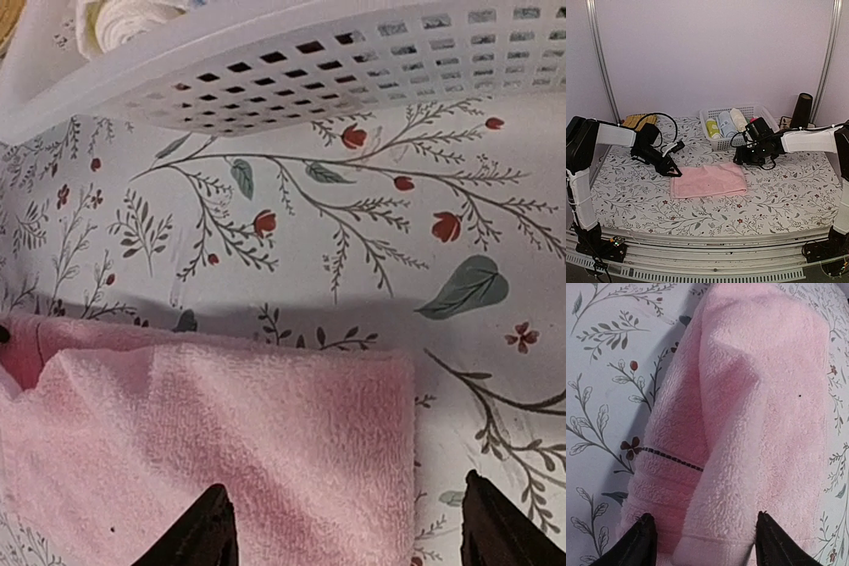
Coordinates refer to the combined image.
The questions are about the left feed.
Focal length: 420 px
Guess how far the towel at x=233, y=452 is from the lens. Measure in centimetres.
14.6

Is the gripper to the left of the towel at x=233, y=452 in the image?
no

